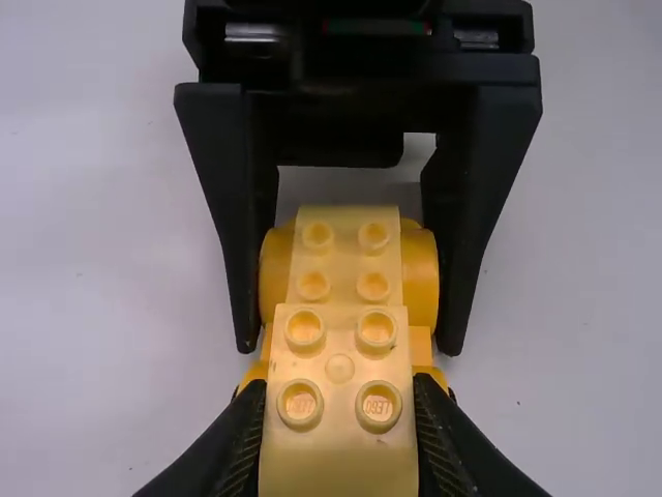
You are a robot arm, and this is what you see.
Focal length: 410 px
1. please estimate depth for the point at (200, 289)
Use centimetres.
15.7 centimetres
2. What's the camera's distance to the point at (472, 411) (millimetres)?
127 millimetres
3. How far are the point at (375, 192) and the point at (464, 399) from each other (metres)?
0.093 metres
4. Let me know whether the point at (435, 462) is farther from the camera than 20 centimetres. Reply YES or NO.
NO
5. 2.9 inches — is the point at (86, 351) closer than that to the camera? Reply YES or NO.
NO
